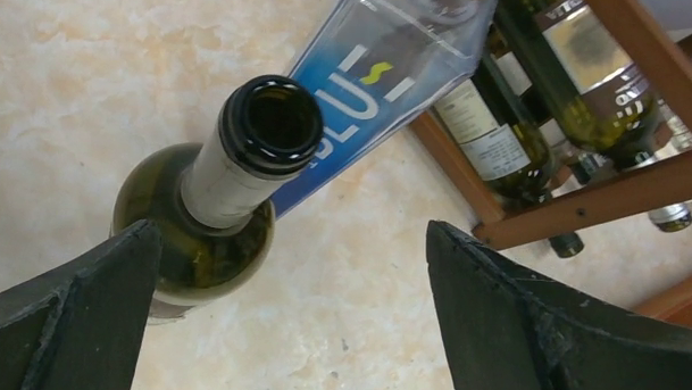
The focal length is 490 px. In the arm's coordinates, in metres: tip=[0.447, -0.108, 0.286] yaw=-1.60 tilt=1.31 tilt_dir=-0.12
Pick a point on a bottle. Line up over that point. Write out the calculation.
Bottle: pixel (244, 164)
Going straight down, the gripper lands at: (236, 282)
Gap right in the picture ≈ -0.018 m
Gap up in the picture ≈ 0.011 m
Picture right, in the arm's axes = (cos(yaw), sin(yaw)) = (cos(-1.60), sin(-1.60)) = (-0.029, -1.000)
Picture up, in the arm's axes = (-sin(yaw), cos(yaw)) = (1.000, -0.029)
Move = gap right × picture right + gap up × picture up = -0.018 × (-0.029, -1.000) + 0.011 × (1.000, -0.029) = (0.012, 0.018) m
Goal = tip + move = (0.447, -0.108) + (0.012, 0.018) = (0.459, -0.090) m
Length of the move = √(0.012² + 0.018²) = 0.022 m
Lined up to begin with (within 0.02 m)? 0.022 ≥ 0.02, so no
